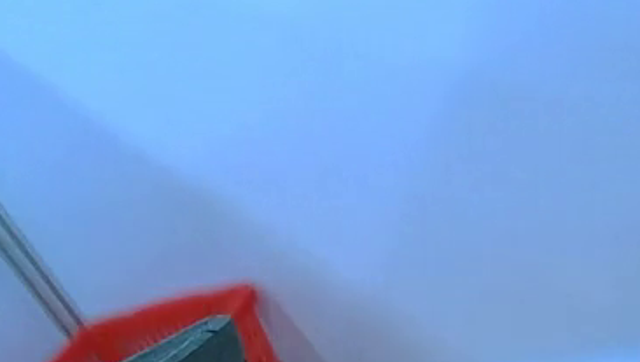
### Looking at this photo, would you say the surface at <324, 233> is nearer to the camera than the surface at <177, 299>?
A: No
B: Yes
B

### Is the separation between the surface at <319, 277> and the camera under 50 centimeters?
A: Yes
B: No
B

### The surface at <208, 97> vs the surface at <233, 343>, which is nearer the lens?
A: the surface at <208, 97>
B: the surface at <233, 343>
B

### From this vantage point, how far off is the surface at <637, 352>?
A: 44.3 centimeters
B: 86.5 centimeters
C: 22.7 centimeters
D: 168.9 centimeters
B

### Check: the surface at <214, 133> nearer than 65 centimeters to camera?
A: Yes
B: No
B

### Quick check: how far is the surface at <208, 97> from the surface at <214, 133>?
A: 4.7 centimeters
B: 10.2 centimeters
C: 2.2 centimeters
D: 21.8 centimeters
A

